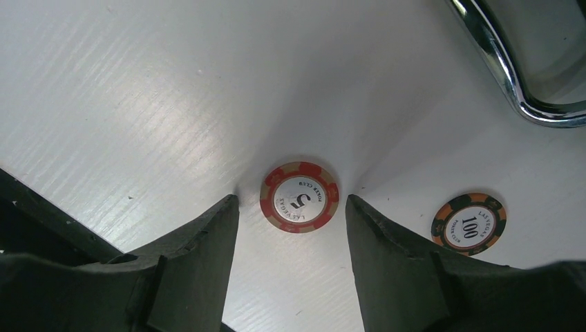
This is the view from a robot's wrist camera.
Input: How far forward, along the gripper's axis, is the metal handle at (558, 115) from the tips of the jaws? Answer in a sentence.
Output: The approach depth from the fingertips to the metal handle at (558, 115) is about 16 millimetres.
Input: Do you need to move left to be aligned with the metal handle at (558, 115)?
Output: no
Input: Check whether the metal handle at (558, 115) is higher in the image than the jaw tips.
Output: Yes.
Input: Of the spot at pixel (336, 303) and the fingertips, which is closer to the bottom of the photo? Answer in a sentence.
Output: The spot at pixel (336, 303) is nearer the bottom of the photo than the fingertips.
